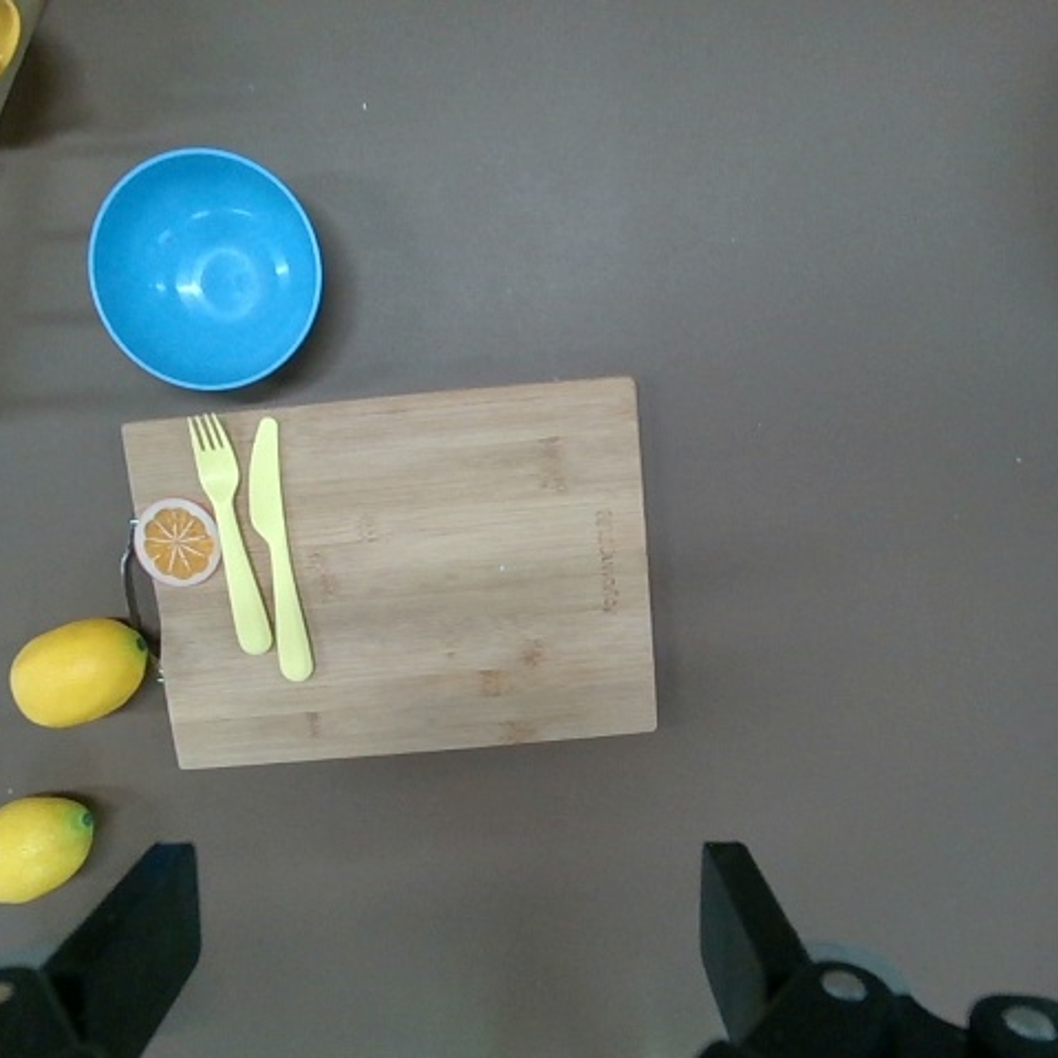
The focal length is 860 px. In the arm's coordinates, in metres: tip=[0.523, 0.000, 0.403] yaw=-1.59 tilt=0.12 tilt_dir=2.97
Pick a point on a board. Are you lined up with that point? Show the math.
Board: at (433, 574)
Where the gripper would land: (499, 510)
Offset right in the image ~ -0.044 m
Offset up in the image ~ -0.041 m
Image right, in the arm's axes = (cos(yaw), sin(yaw)) = (cos(-1.59), sin(-1.59)) = (-0.019, -1.000)
Image up, in the arm's axes = (-sin(yaw), cos(yaw)) = (1.000, -0.019)
Move = offset right * image right + offset up * image up = -0.044 * (-0.019, -1.000) + (-0.041) * (1.000, -0.019) = (-0.040, 0.045) m
Goal = tip + move = (0.523, 0.000) + (-0.040, 0.045) = (0.483, 0.045) m
Length of the move = sqrt((-0.040)**2 + 0.045**2) = 0.060 m
Lined up (within 0.02 m)? 0.060 >= 0.02, so no
